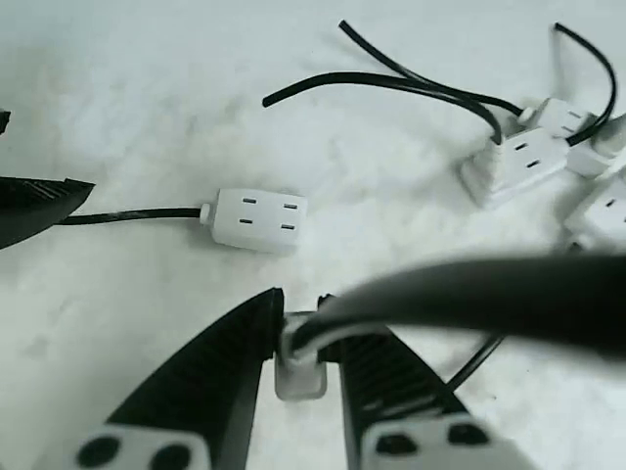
Less than 0.14 m from the camera: is that where the spot at pixel (107, 250) is?
A. No
B. Yes
Answer:
A
Quick one: the two-prong plug at (296, 381) or the spot at pixel (266, 250), which is farther out from the camera?
A. the spot at pixel (266, 250)
B. the two-prong plug at (296, 381)
Answer:
A
Is the outlet socket at (252, 218) nearer the camera than the spot at pixel (96, 32), or is it the reverse?
A. the outlet socket at (252, 218)
B. the spot at pixel (96, 32)
Answer:
A
How much distance separates the camera from the spot at pixel (474, 401)?
A. 0.222 m
B. 0.120 m
Answer:
A
Is distance camera to the spot at pixel (152, 121) smaller than 0.2 m?
A. No
B. Yes
Answer:
A
Estimate how far from the lens the spot at pixel (400, 193) is.
A. 0.414 m
B. 0.259 m
Answer:
B
Determine the distance from the outlet socket at (252, 218) to the two-prong plug at (296, 381).
A. 0.027 m
B. 0.123 m
C. 0.074 m
D. 0.044 m
Answer:
B
How far from the camera would you say the spot at pixel (580, 95) is?
A. 0.595 m
B. 0.287 m
Answer:
B
